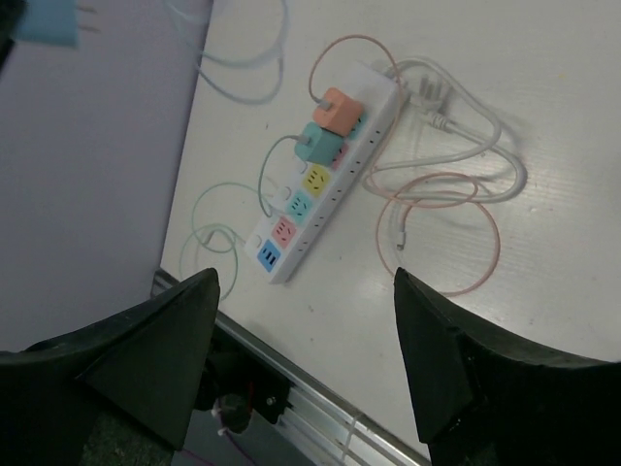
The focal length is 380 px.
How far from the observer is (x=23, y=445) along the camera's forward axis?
0.187 ft

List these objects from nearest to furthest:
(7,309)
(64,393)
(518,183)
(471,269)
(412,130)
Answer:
(64,393) < (518,183) < (471,269) < (412,130) < (7,309)

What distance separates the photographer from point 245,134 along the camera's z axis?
615mm

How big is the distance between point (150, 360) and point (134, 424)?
14 mm

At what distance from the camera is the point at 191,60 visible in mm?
701

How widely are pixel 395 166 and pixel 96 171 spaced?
0.502 meters

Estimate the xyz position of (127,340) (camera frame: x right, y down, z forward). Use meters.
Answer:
(-0.041, 0.023, 0.081)

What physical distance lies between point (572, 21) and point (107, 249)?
734mm

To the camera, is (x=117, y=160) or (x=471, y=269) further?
(x=117, y=160)

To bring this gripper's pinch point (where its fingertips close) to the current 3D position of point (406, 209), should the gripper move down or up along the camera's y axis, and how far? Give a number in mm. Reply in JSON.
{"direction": "up", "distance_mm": 43}

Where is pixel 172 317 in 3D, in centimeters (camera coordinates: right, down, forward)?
(-4.0, 2.4, 10.3)

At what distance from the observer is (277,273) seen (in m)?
0.514

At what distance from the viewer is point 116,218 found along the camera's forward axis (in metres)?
0.682

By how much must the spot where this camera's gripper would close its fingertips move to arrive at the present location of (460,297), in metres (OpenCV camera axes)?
(0.150, 0.049, 0.238)

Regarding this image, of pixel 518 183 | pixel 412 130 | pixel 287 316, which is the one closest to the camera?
pixel 518 183

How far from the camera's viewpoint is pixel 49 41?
25.7cm

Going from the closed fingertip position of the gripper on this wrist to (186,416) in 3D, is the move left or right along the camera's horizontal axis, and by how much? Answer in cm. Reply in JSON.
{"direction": "left", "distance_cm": 3.5}

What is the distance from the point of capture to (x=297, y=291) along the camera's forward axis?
53.0 cm

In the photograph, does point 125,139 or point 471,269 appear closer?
point 471,269

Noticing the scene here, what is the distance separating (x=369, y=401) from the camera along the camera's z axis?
0.450 metres

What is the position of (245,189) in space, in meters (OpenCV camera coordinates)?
(-0.115, -0.066, 0.608)

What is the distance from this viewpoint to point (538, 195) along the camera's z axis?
1.140ft

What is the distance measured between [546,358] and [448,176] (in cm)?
35.9

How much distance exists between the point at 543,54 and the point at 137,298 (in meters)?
0.759

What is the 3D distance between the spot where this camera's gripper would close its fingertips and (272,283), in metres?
0.382

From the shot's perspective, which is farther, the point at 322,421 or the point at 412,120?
the point at 322,421

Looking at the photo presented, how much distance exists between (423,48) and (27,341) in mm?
742
